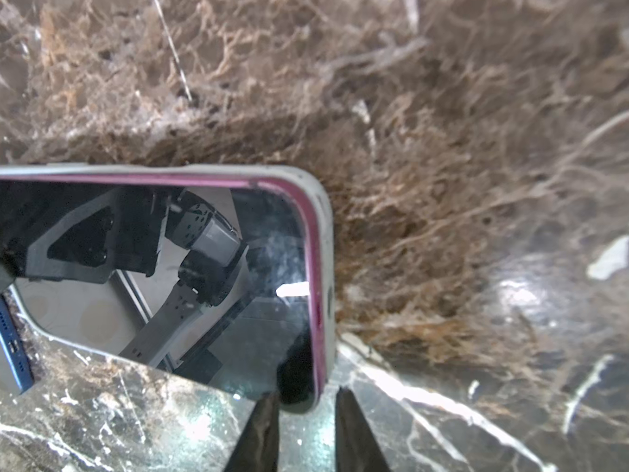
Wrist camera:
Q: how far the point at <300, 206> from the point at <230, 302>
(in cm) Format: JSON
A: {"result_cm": 4.0}
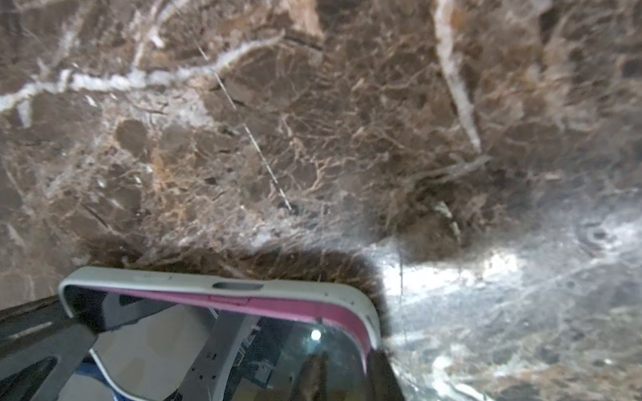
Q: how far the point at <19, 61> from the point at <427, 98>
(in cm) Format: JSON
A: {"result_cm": 16.2}
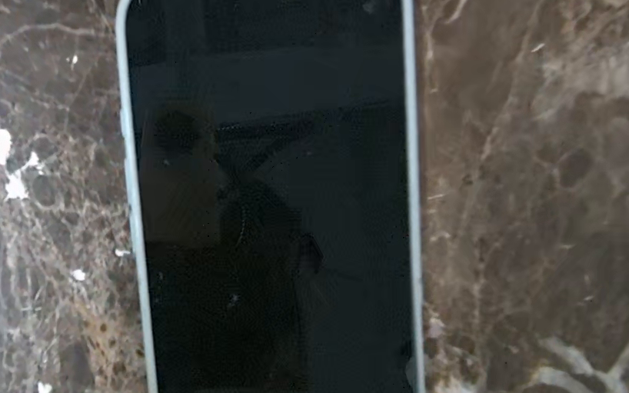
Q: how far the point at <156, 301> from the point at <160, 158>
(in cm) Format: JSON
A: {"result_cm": 3.7}
